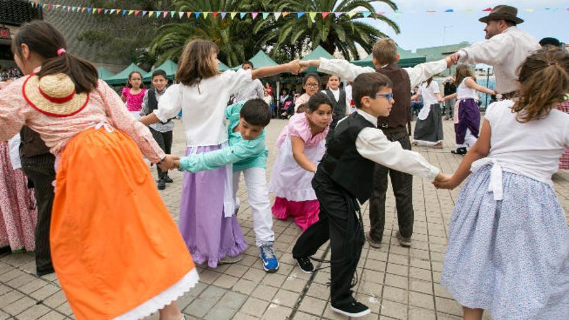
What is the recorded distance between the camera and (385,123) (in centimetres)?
320

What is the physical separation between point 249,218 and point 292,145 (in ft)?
4.39

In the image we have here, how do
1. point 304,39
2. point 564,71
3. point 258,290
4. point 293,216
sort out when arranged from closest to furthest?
point 564,71, point 258,290, point 293,216, point 304,39

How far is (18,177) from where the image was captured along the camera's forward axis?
3213mm

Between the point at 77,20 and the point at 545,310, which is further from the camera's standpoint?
the point at 77,20

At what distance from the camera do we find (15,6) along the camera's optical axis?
68.9 feet

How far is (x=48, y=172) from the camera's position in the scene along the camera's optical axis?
269 cm

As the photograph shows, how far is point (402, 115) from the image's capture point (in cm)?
317

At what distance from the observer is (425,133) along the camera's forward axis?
8.91 meters

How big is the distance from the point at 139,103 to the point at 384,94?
487cm

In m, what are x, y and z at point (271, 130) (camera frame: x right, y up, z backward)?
(-0.48, 1.10, -13.16)

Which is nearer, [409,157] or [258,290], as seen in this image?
[409,157]

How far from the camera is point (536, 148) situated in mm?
1866

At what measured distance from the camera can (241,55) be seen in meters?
23.4

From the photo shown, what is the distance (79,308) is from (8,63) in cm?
2788

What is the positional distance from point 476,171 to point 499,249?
46 centimetres

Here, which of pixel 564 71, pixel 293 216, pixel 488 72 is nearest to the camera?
pixel 564 71

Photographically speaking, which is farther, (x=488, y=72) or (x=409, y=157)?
(x=488, y=72)

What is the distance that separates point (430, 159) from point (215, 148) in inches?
234

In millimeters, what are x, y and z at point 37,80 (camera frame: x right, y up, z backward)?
(-1311, 422, -1843)

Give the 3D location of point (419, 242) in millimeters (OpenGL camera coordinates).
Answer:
(1359, -830, -3486)

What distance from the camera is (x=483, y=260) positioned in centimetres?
194

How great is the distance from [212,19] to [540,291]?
942 inches
